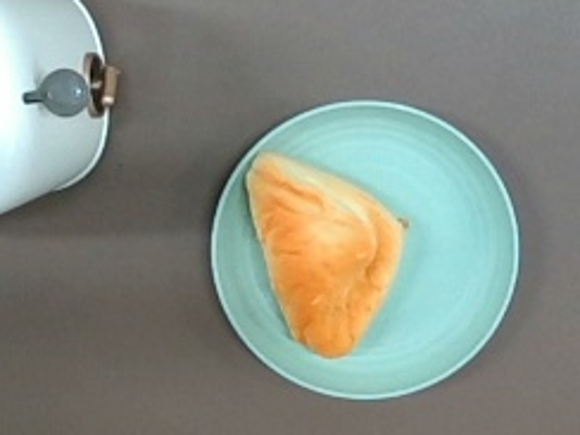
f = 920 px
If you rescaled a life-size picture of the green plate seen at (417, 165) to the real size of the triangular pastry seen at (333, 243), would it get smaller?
yes
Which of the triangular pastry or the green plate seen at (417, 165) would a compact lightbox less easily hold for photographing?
the green plate
